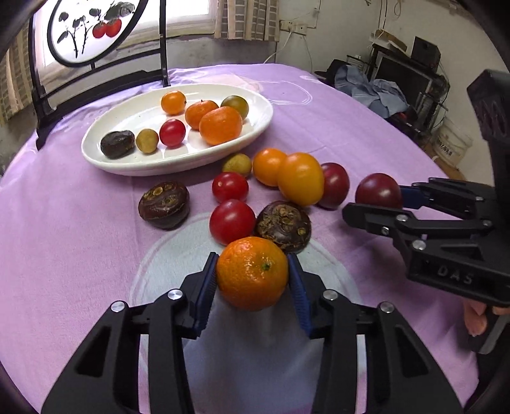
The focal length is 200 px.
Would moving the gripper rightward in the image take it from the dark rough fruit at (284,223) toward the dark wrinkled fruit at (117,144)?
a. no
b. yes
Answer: a. no
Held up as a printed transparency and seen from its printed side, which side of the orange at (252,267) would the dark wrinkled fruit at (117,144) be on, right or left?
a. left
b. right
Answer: a. left
